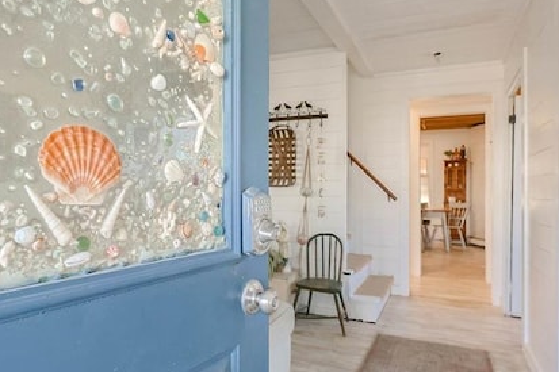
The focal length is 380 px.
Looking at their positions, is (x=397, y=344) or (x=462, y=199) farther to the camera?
(x=462, y=199)

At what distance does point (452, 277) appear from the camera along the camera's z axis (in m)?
4.89

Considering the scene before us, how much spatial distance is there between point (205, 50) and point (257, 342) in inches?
23.8

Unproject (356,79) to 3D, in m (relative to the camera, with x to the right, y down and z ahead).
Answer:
(0.89, -1.23, 4.49)

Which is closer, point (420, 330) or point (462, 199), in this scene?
point (420, 330)

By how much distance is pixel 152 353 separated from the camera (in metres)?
0.55

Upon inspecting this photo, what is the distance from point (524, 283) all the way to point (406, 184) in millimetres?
1729

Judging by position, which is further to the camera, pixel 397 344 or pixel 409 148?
pixel 409 148

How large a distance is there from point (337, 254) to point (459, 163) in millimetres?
5538

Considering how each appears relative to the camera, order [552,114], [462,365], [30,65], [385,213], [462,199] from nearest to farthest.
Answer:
[30,65] → [552,114] → [462,365] → [385,213] → [462,199]

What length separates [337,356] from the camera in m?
2.62

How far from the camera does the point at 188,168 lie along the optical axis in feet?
2.17

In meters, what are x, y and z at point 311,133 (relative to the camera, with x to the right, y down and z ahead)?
(0.32, -0.51, 3.81)

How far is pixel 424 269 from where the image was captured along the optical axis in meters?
5.42

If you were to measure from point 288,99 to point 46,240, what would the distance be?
3594 mm

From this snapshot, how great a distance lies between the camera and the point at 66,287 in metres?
0.44

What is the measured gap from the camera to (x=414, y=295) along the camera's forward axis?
4.12m

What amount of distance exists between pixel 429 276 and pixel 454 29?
312 cm

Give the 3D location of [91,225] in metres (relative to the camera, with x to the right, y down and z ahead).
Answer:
(-0.25, 0.05, 0.50)

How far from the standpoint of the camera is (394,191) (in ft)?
14.0

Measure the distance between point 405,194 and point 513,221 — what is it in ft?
3.49

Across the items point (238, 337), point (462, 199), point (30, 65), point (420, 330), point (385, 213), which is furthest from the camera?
point (462, 199)

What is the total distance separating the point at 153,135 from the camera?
0.60 meters
